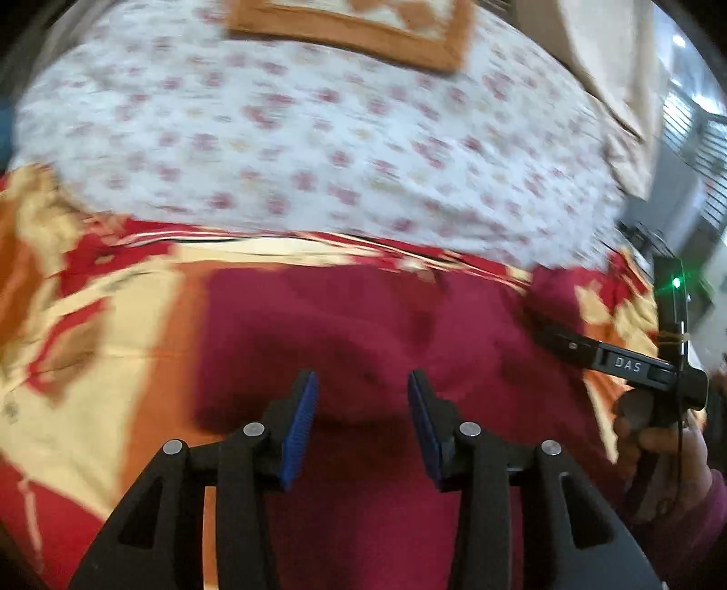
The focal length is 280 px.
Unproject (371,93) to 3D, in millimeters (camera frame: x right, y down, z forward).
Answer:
(12, -320, 336)

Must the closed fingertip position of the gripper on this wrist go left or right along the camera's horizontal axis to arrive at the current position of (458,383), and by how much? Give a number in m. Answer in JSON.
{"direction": "right", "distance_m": 0.084}

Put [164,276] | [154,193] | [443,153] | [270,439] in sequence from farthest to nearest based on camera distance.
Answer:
[443,153], [154,193], [164,276], [270,439]

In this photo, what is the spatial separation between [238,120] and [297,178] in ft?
0.422

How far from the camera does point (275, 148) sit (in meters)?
0.320

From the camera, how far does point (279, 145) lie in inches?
12.64

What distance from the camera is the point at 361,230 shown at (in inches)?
15.42

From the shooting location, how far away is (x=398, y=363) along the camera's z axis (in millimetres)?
225

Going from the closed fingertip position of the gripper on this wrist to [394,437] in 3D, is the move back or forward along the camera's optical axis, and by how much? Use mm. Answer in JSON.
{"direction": "forward", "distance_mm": 48}

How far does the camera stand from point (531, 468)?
61 mm

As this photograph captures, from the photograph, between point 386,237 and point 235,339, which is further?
point 386,237

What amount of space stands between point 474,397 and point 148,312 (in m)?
0.307

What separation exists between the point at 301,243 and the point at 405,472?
29.2 cm

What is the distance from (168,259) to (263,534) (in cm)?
33.0

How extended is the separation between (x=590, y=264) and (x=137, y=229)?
0.872 metres

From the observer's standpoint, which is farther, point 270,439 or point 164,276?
point 164,276

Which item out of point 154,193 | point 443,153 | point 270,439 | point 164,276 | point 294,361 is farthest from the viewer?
point 443,153

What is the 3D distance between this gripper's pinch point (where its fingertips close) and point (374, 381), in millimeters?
78

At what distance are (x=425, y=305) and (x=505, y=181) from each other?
12.62 inches

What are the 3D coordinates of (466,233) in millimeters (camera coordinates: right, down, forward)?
(169, -116, 429)

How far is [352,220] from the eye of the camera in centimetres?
38.1

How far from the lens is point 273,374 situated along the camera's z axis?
0.190m

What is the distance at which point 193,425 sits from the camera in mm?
153

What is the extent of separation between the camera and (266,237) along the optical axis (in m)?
0.346

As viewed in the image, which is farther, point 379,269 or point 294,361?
point 379,269

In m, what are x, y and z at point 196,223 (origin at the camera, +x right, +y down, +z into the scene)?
(-0.233, -0.112, 0.327)

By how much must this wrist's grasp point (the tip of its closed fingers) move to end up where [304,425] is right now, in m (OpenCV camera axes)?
(-0.021, 0.008, -0.039)
